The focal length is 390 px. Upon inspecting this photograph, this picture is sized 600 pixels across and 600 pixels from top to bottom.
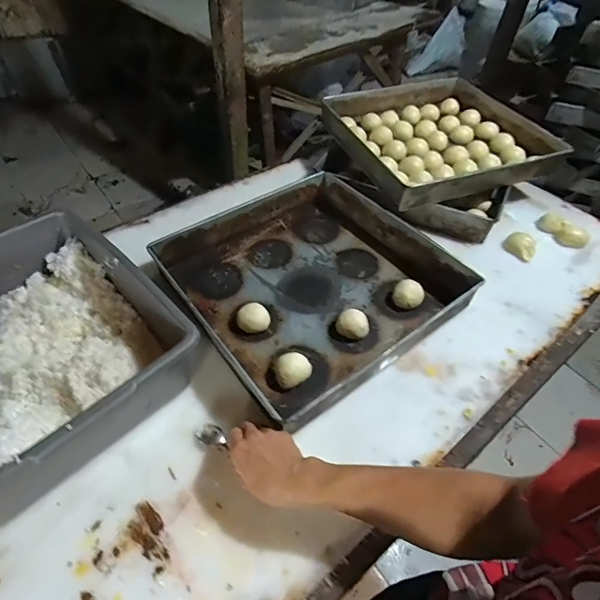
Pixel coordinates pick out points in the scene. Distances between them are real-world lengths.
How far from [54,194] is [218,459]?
2262 mm

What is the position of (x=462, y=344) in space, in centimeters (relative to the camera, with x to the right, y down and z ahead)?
(26.0, 7.2, 62.5)

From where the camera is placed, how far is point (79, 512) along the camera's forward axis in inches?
18.24

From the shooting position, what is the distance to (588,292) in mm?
716

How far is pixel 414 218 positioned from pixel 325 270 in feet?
0.71

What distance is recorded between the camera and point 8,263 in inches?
24.77

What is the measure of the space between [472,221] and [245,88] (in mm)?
1167

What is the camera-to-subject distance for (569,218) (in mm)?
814

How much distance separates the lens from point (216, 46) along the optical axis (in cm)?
139.8

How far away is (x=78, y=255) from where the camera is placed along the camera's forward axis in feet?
2.11

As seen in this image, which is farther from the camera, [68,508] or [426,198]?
[426,198]

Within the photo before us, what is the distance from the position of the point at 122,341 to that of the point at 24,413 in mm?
146

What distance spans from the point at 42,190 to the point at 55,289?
2.08 metres

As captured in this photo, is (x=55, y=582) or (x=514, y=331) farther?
(x=514, y=331)

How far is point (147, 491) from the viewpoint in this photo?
0.48 m

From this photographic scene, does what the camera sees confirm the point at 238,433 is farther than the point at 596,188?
No

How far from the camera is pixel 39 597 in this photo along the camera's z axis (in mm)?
407

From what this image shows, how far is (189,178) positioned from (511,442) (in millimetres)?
2066

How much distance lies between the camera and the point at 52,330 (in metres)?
0.59

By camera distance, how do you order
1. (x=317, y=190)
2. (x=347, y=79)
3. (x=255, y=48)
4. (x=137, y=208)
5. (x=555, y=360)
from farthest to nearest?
(x=137, y=208), (x=347, y=79), (x=255, y=48), (x=317, y=190), (x=555, y=360)

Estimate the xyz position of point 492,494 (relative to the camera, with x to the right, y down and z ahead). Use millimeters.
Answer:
(187, 188, 380)

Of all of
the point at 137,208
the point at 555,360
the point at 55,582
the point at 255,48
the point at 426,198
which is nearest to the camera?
the point at 55,582

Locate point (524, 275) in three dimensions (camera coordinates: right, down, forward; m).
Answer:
(0.442, -0.049, 0.774)
